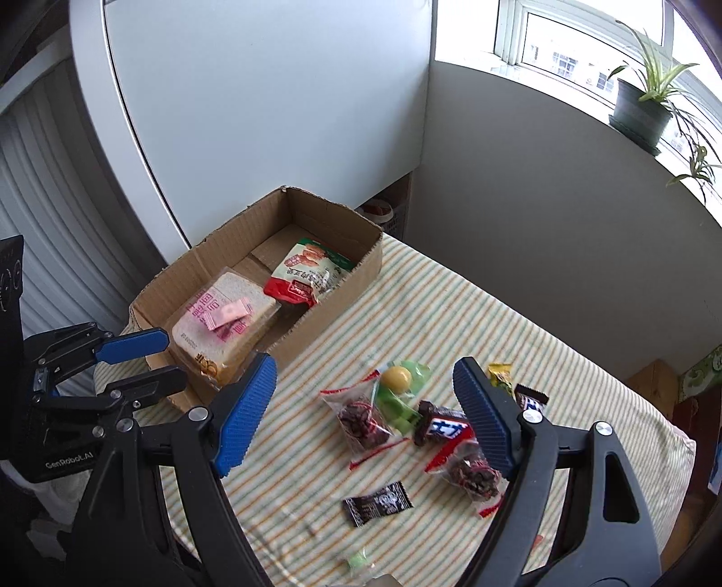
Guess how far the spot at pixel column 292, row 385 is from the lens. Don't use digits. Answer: ten inches
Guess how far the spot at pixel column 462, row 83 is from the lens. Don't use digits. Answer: nineteen inches
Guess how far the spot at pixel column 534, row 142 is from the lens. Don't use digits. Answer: eighteen inches
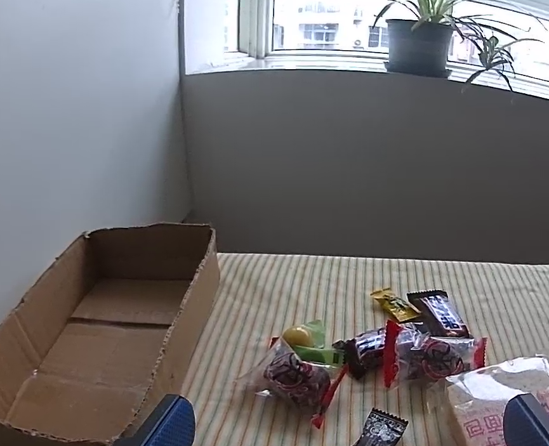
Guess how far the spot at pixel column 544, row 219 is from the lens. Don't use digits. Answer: thirty-one inches
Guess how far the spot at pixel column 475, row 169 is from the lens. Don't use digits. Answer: thirty inches
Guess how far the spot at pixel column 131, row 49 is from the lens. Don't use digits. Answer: twenty-three inches
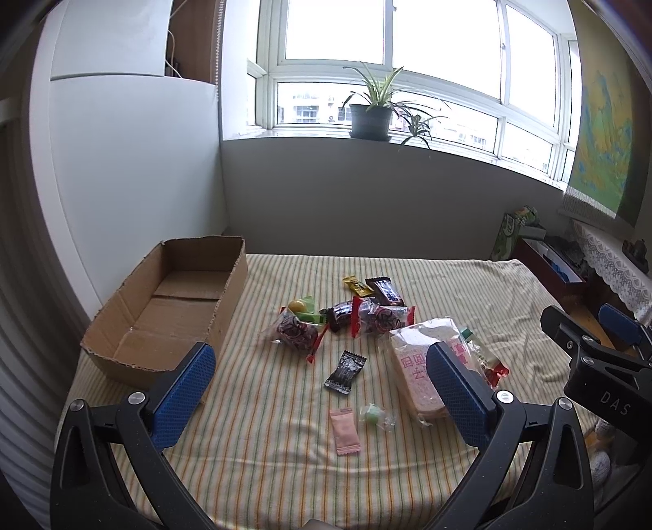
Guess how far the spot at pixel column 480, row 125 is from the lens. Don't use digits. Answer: forty-nine inches
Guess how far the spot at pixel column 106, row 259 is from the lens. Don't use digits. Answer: twelve inches
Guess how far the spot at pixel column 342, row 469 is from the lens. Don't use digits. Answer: seven inches
